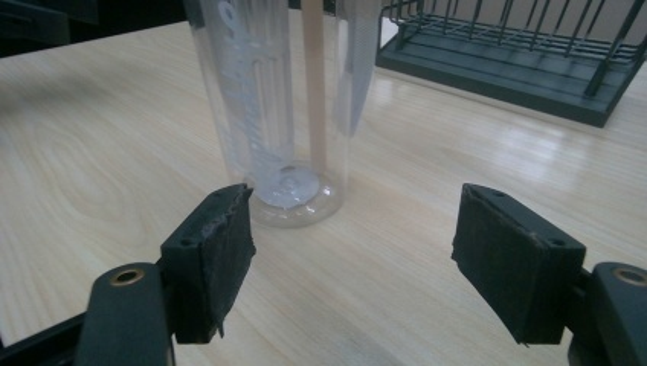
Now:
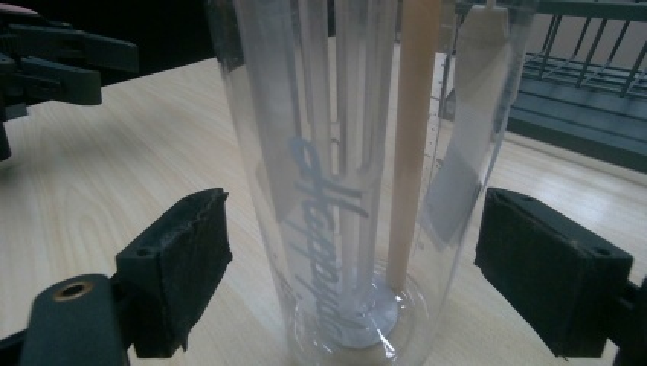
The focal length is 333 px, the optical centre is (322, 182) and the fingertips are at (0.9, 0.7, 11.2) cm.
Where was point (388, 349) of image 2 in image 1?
[309, 208]
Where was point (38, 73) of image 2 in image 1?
[12, 11]
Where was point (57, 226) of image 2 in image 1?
[31, 150]
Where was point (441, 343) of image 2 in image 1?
[349, 203]
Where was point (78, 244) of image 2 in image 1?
[54, 161]
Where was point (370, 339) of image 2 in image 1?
[295, 201]
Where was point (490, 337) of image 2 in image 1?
[386, 199]
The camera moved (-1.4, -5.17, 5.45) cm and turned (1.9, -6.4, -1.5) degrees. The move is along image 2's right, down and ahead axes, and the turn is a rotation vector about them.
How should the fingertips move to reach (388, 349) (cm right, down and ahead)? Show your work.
In image 1: (309, 208)
Lens distortion: small
Corrected for the turn = (309, 208) rotated by (-1.9, 6.4, 1.5) degrees = (345, 219)
Shift in y = 219 - 349 = -130 px
Pixels from centre = 219 - 182 = 37 px
Depth = (focal length · move down - pixels from centre · move ahead) / shift = (333 · (-5.17) - 37 · 5.45) / (-130) = (-1721.61 - 201.65) / (-130) = -1923.26 / (-130) = 14.8 cm
Right of the camera = (x - centre x) · depth / focal length = (388 - 322) · 14.8 / 333 = 2.9 cm
Down from the camera = (y - centre y) · depth / focal length = (349 - 182) · 14.8 / 333 = 7.4 cm
Offset = (right, down, depth) - fingertips = (2.9, 7.4, 14.8) - (0.9, 0.7, 11.2) = (2.0, 6.7, 3.6) cm
Is that point where the fingertips would close? no
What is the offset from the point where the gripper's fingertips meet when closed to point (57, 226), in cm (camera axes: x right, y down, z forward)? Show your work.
In image 1: (31, 150)
Lens distortion: small
Corrected for the turn = (31, 150) rotated by (-1.9, 6.4, 1.5) degrees = (92, 157)
Shift in y = 157 - 226 = -69 px
Pixels from centre = 157 - 182 = -25 px
Depth = (focal length · move down - pixels from centre · move ahead) / shift = (333 · (-5.17) - (-25) · 5.45) / (-69) = (-1721.61 - (-136.25)) / (-69) = -1585.36 / (-69) = 23.0 cm
Right of the camera ≈ -18.6 cm
Down from the camera ≈ 3.1 cm
Offset = (right, down, depth) - fingertips = (-18.6, 3.1, 23.0) - (0.9, 0.7, 11.2) = (-19.5, 2.4, 11.8) cm
Is that point where the fingertips would close? no
